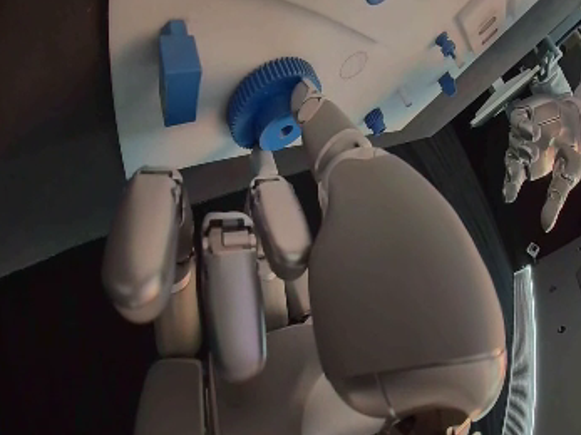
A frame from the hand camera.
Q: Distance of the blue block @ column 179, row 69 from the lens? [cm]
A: approximately 5.7 centimeters
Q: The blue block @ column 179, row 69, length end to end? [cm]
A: approximately 3.0 centimeters
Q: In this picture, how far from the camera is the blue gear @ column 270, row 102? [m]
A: approximately 0.117 meters
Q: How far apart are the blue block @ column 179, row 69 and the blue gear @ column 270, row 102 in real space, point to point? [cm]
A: approximately 6.2 centimeters
